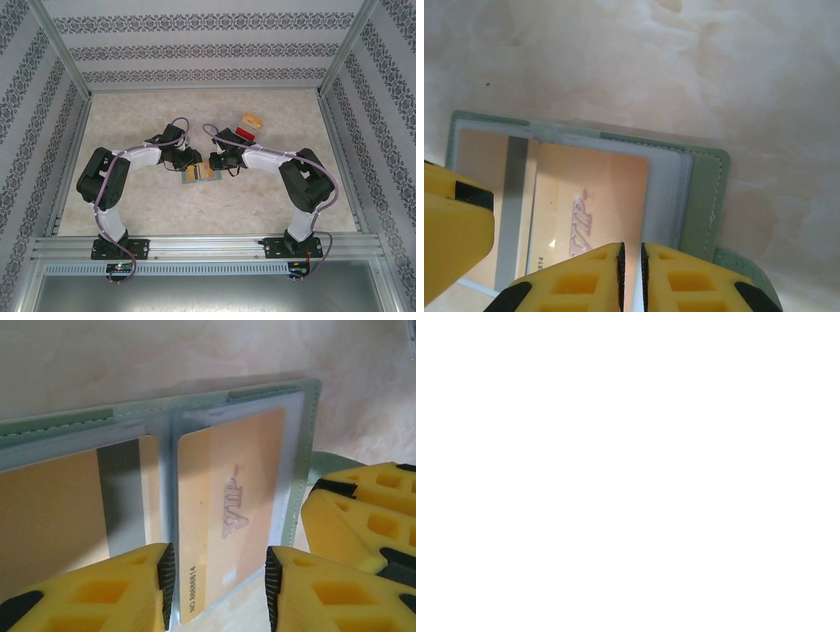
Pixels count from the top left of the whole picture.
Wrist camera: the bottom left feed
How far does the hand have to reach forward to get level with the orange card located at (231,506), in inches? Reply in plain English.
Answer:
The along-axis distance from the fingertips to the orange card located at (231,506) works out to 1.4 inches.
